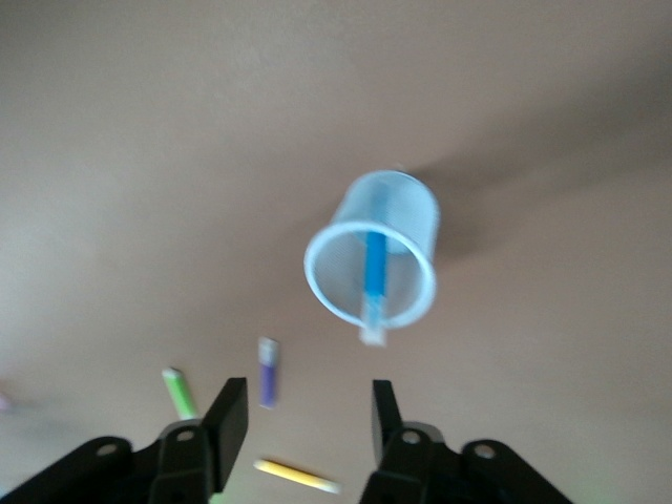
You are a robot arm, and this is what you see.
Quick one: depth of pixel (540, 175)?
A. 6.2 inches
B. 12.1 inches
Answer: B.
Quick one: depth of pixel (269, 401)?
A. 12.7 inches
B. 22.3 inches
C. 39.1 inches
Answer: B.
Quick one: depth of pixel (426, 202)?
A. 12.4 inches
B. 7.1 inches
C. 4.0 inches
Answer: A.
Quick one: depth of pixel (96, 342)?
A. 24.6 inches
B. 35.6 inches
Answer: A.
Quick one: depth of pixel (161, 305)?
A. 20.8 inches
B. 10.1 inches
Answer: A.
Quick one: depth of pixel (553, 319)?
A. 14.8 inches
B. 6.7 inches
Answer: A.
